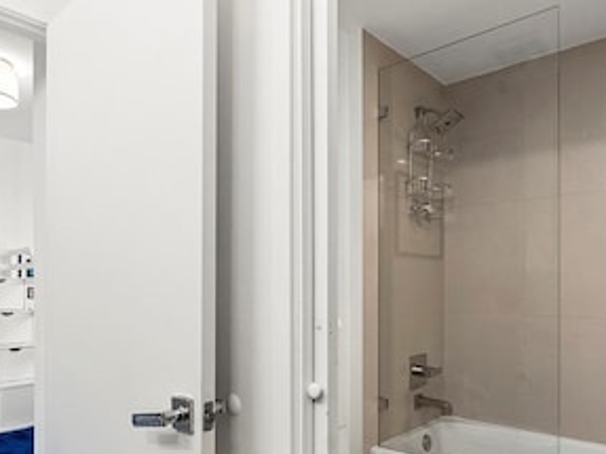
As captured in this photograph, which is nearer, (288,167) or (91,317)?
(288,167)

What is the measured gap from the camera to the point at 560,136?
2.37 metres

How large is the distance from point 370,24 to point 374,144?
19.0 inches

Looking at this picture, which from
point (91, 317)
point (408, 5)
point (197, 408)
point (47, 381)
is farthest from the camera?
point (408, 5)

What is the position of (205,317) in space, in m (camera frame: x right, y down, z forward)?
(-0.19, 0.18, 0.91)

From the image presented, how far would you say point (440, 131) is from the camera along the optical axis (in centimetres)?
245

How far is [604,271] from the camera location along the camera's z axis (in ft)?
7.22

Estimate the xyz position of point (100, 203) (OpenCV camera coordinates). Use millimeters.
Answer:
(-509, -45, 1233)

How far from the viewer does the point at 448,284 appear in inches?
91.7

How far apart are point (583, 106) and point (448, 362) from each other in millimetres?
1312

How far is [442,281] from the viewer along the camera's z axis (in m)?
2.34

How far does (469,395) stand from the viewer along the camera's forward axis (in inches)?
83.7

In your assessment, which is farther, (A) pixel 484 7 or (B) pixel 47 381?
(A) pixel 484 7

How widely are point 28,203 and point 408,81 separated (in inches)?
144

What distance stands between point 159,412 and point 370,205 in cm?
143

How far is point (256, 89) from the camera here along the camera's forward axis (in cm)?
109

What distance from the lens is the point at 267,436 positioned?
0.96 meters

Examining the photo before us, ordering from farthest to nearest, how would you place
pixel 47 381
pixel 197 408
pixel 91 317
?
pixel 47 381
pixel 91 317
pixel 197 408

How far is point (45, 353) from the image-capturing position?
163cm

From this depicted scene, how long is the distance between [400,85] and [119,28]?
1.46m

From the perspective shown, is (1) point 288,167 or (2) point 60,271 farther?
(2) point 60,271

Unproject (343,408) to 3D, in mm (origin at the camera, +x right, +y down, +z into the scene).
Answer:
(166, 772, 1933)

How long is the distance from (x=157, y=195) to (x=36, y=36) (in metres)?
1.03
